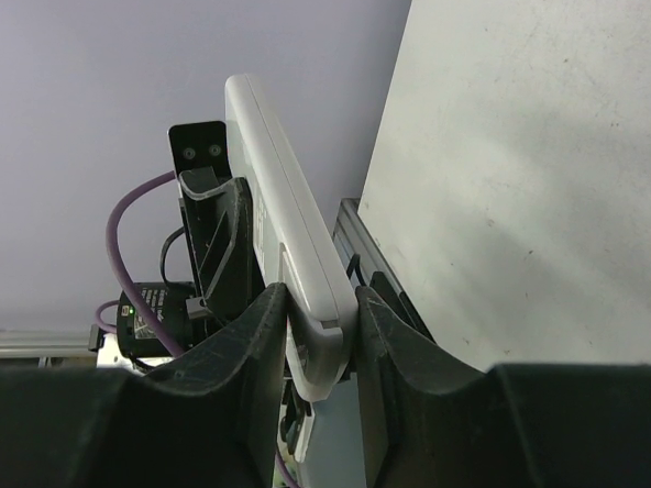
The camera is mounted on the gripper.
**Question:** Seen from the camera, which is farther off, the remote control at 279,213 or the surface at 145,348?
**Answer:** The surface at 145,348

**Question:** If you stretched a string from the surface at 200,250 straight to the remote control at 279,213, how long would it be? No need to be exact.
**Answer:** 123 millimeters

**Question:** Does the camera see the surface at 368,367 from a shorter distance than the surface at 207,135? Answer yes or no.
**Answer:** Yes

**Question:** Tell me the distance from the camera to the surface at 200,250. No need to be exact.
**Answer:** 248 millimeters

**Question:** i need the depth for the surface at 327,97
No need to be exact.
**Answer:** 616 millimeters

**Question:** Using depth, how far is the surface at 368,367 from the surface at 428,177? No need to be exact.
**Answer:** 391 millimeters

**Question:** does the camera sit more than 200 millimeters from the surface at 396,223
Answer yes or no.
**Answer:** Yes

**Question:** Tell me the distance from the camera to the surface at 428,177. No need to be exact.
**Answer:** 460 millimeters

